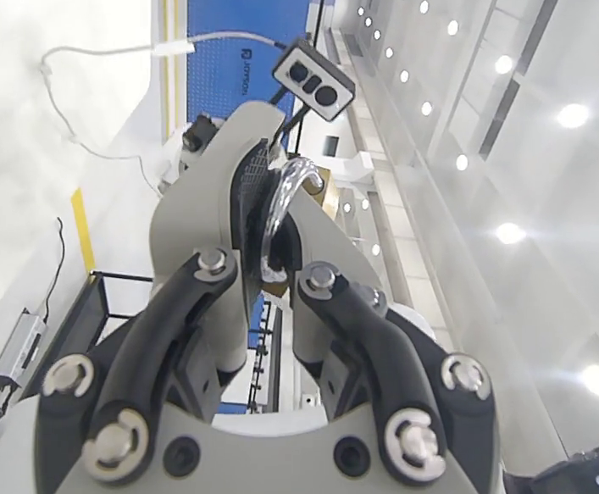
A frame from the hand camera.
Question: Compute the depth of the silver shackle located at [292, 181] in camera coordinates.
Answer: 0.12 m

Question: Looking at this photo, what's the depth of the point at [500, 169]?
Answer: 4.07 m

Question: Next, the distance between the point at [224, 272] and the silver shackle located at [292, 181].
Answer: 0.04 m

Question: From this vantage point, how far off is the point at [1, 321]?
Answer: 1.57 m

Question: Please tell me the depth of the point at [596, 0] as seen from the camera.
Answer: 2.78 m

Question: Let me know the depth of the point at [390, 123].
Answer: 6.46 m

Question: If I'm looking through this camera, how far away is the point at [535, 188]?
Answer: 3.63 m

